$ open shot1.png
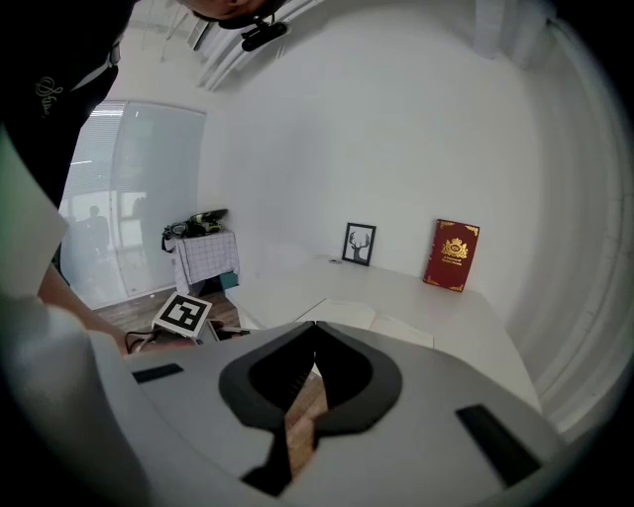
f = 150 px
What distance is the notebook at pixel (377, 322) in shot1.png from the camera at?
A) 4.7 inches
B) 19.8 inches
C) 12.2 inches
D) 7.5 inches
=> C)
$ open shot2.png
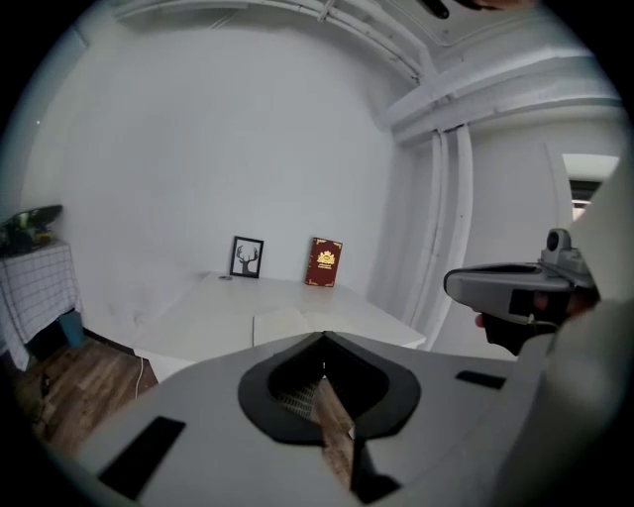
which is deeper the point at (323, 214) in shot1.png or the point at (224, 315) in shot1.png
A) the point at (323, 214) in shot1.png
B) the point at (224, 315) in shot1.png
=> B)
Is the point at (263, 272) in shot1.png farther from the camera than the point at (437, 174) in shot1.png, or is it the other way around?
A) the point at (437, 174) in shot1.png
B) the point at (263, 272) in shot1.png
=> B)
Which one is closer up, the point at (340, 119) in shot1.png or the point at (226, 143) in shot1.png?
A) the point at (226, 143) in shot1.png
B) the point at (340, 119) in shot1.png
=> B)
